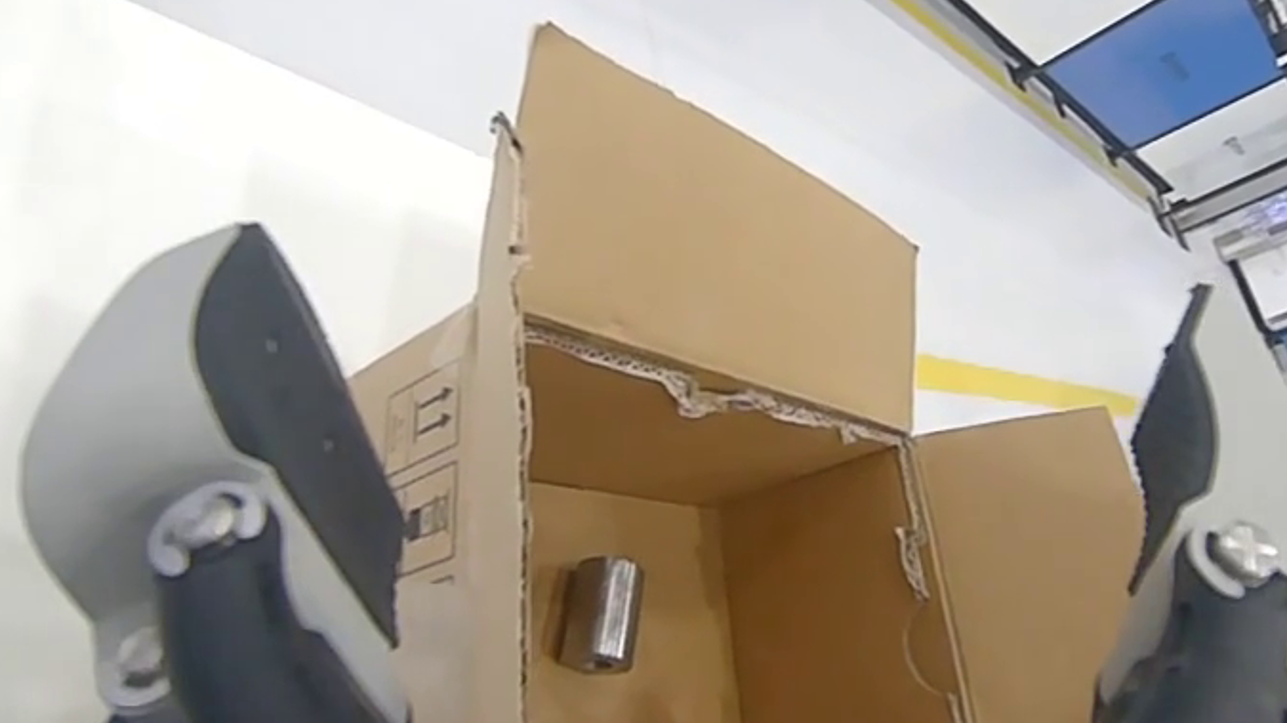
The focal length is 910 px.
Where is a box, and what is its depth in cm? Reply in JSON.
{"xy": [672, 371], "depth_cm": 41.6}
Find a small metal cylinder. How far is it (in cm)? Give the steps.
Location: (605, 586)
Edges: (595, 671), (605, 557)
Apparent size = √((605 − 595)² + (671 − 557)²) = 114 px
Physical size ≈ 5.8 cm
Distance from the camera = focal length × physical size / apparent size = 910 × 5.8 / 114 = 46.3 cm
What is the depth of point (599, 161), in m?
0.391
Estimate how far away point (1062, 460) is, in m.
0.507
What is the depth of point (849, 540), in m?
0.537
